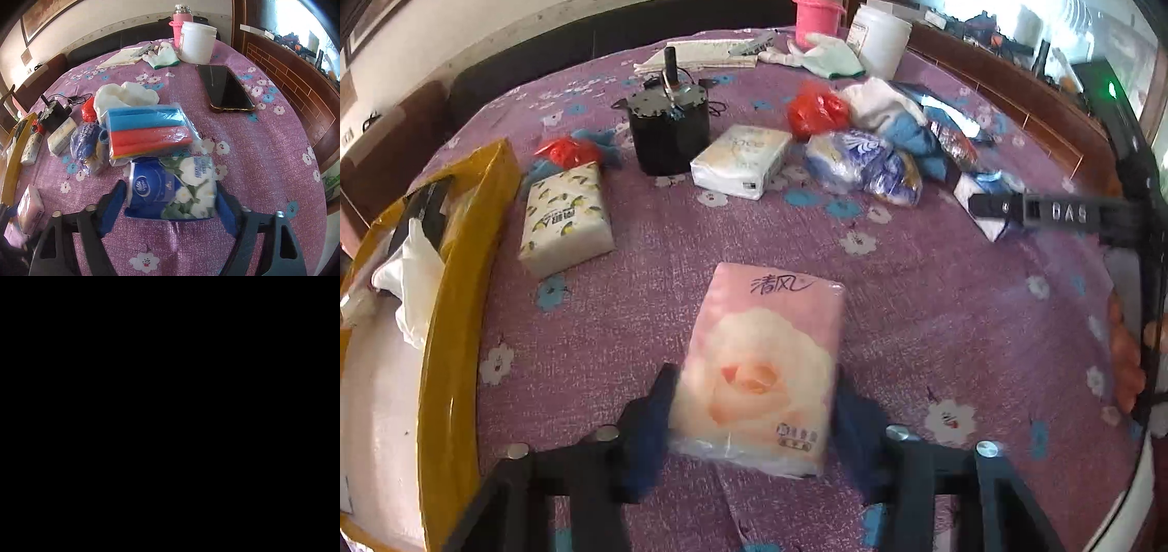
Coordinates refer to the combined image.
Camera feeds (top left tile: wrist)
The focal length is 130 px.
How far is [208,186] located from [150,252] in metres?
0.08

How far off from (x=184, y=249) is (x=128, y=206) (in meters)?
0.06

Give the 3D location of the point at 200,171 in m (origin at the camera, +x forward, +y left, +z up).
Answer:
(0.103, -0.026, -0.020)

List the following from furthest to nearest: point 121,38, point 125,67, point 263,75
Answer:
point 121,38, point 125,67, point 263,75

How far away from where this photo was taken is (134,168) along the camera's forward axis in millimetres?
113

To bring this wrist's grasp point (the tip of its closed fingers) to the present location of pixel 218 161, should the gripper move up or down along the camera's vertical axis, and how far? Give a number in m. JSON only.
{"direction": "up", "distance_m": 0.020}

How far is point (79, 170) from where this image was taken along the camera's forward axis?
14.4cm

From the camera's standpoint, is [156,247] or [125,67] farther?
[125,67]

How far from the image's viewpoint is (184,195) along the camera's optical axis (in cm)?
9.4

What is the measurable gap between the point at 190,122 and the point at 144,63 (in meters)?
0.27

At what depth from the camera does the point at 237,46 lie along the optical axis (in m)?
0.96

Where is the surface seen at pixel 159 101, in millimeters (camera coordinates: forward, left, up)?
(197, 13, 70)

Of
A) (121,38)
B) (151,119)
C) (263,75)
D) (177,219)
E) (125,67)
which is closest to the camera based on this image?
(177,219)

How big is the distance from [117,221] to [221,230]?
9.8cm

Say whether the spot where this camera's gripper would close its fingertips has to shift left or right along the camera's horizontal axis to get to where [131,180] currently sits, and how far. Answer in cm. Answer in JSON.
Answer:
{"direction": "left", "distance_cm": 3.3}

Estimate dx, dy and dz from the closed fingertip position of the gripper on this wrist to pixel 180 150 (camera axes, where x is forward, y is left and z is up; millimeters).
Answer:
(11, -13, 32)

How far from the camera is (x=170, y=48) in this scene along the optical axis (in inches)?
9.66

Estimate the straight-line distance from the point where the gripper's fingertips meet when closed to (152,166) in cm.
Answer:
3.0

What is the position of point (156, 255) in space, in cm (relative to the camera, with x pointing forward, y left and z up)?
(8.6, 1.1, -9.7)

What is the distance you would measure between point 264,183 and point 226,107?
0.381 ft

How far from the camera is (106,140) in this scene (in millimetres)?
121

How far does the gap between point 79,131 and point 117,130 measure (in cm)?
9.0

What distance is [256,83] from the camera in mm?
185

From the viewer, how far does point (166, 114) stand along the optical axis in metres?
0.13

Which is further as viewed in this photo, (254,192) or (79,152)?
(79,152)

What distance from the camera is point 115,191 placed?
9.2 cm

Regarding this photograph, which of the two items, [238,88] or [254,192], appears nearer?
[254,192]
